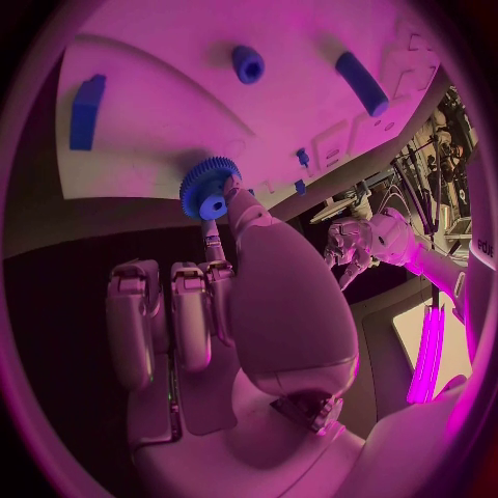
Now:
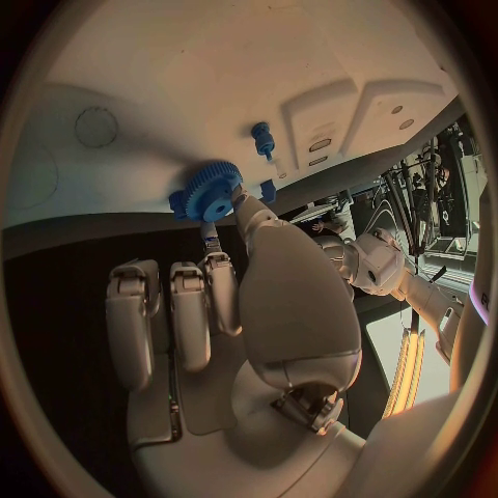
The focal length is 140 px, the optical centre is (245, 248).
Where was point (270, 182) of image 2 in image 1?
[301, 181]
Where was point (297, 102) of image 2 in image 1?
[319, 136]
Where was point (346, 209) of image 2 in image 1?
[364, 201]
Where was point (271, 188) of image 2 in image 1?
[302, 185]
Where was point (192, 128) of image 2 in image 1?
[271, 153]
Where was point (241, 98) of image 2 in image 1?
[295, 139]
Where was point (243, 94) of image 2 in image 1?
[296, 138]
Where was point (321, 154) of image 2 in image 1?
[334, 158]
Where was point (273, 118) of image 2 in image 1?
[307, 145]
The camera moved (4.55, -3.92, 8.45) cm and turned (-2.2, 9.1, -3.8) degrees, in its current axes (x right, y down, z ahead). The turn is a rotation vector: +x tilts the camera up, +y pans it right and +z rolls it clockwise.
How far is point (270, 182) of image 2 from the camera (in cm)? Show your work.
Same point in image 1: (301, 181)
Lens distortion: too large to triangulate
Estimated depth ≈ 18.7 cm
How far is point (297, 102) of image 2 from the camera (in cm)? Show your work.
Same point in image 1: (319, 136)
Lens distortion: too large to triangulate
Estimated depth ≈ 6.7 cm
